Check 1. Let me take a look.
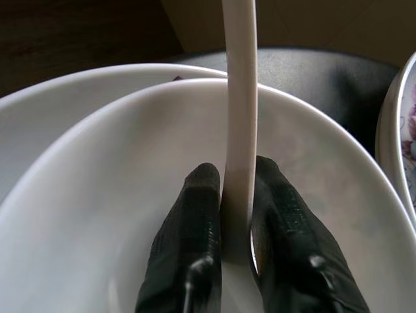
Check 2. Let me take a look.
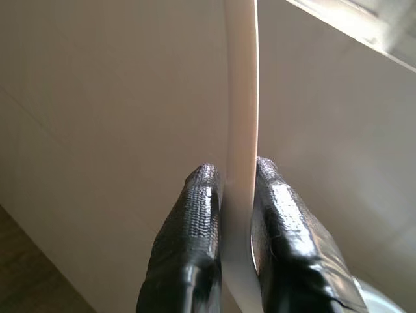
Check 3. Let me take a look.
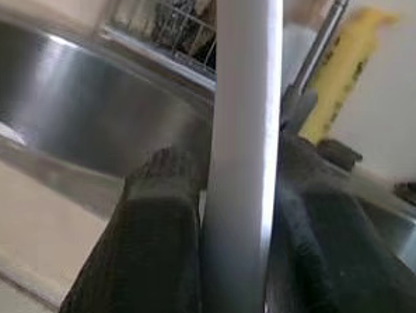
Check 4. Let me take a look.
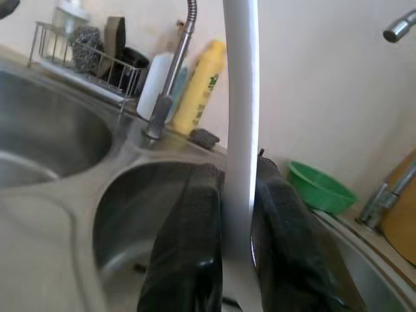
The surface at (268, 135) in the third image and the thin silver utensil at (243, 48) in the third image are 1.1 cm apart.
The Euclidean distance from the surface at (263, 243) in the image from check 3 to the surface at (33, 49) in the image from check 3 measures 65.8 cm.
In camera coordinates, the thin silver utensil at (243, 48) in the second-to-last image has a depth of 7.1 cm.
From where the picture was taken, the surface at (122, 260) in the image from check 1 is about 10.8 cm away.
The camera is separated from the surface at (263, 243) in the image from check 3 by 7.4 cm.
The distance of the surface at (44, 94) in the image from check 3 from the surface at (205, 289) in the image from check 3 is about 65.7 cm.
